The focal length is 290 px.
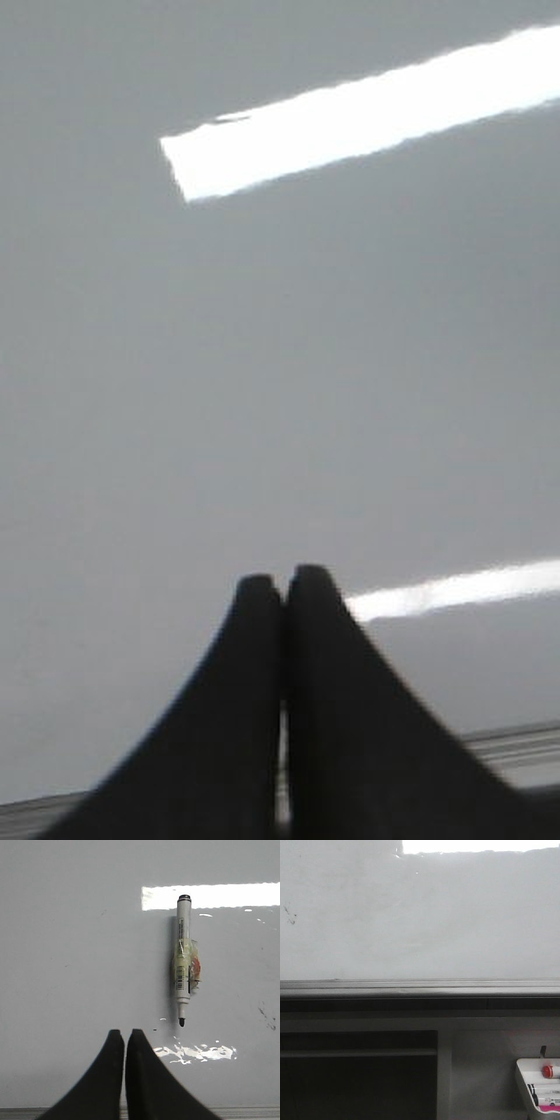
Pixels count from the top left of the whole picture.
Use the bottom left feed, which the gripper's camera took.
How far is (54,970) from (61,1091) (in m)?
0.116

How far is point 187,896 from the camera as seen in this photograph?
0.984 ft

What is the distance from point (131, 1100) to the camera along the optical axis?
0.094 meters

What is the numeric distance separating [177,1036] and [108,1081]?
214 mm

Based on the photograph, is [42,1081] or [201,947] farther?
[201,947]

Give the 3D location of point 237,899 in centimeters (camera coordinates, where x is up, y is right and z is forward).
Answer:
(9.2, 11.1, 33.5)

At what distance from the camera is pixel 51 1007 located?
281 mm

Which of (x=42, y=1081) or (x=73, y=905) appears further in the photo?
(x=73, y=905)

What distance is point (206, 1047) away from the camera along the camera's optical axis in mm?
284

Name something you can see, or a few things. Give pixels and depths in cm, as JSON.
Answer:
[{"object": "white marker", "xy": [184, 959], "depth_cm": 28.2}]

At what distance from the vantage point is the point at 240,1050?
28.6cm

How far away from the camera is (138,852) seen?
34.5 centimetres

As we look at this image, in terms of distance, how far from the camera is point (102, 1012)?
0.284 meters

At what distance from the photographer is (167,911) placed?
0.324 m

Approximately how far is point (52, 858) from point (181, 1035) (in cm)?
24.9

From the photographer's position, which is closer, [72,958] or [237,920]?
[72,958]

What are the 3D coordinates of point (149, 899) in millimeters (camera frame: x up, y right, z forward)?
(92, 11, 327)

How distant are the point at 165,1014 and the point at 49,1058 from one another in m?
0.118
